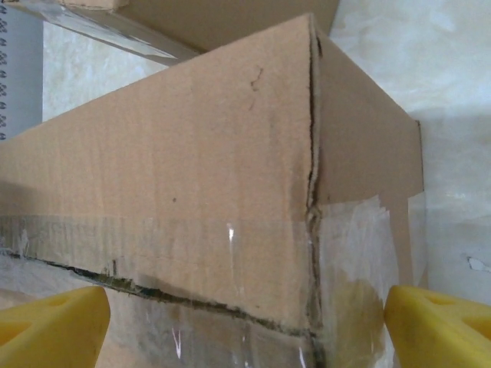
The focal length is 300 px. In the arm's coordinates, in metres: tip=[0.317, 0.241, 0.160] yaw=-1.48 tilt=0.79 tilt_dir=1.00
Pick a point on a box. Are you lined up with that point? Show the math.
Box: at (185, 185)
Where the gripper would land if lowered vertically: (247, 301)
Gap right in the image ≈ -0.011 m
Gap up in the image ≈ 0.036 m
Image right, in the arm's axes = (cos(yaw), sin(yaw)) = (cos(-1.48), sin(-1.48)) = (0.091, -0.996)
Image up, in the arm's axes = (-sin(yaw), cos(yaw)) = (0.996, 0.091)
Move = gap right × image right + gap up × image up = -0.011 × (0.091, -0.996) + 0.036 × (0.996, 0.091) = (0.035, 0.014) m
New position = tip + move = (0.317, 0.241) + (0.035, 0.014) = (0.352, 0.255) m
Distance to move = √(0.035² + 0.014²) = 0.038 m
Lined up (within 0.02 m)? 0.038 ≥ 0.02, so no
